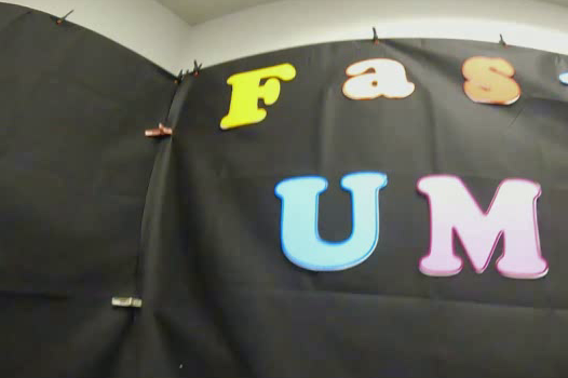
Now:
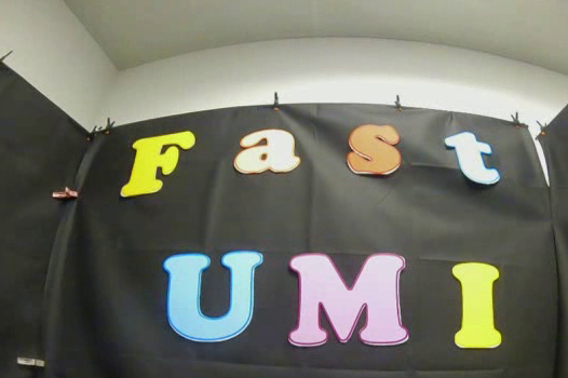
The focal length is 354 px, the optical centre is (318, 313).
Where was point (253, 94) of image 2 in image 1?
[346, 32]
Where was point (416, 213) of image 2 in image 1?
[544, 142]
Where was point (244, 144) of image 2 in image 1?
[350, 73]
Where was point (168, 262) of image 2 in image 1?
[281, 187]
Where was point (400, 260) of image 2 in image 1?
[535, 187]
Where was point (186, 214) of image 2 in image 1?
[296, 140]
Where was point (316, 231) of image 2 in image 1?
[443, 154]
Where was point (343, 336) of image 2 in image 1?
[479, 265]
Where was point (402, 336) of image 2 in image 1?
[541, 268]
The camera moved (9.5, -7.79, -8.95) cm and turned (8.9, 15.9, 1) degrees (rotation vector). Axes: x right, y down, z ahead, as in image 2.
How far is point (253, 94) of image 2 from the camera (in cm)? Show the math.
Same point in image 1: (346, 32)
Lens distortion: too large to triangulate
Estimated depth: about 141.5 cm
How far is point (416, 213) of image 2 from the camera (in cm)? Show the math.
Same point in image 1: (544, 142)
Lens distortion: too large to triangulate
Estimated depth: about 114.7 cm
